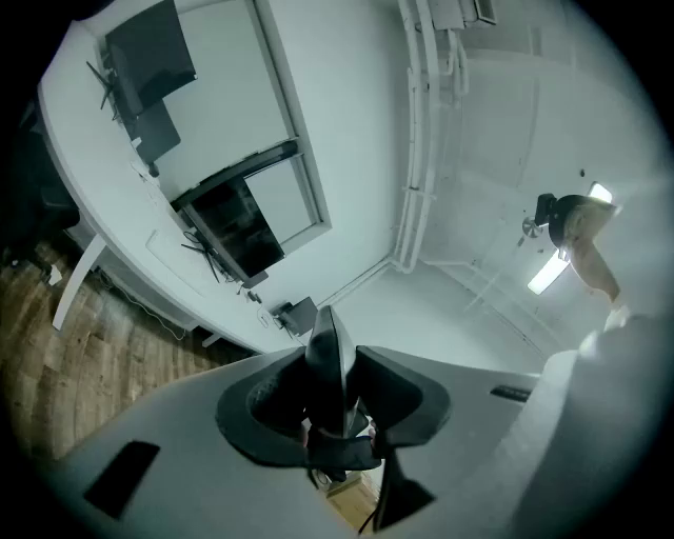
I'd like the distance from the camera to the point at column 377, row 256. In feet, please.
approximately 7.6 feet
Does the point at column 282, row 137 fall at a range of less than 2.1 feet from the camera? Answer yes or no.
no
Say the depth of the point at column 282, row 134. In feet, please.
approximately 3.0 feet
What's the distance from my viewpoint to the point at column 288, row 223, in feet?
approximately 4.6 feet
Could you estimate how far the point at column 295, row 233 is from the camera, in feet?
approximately 5.0 feet
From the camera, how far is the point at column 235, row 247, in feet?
approximately 2.8 feet
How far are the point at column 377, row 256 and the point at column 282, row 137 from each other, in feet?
approximately 6.1 feet
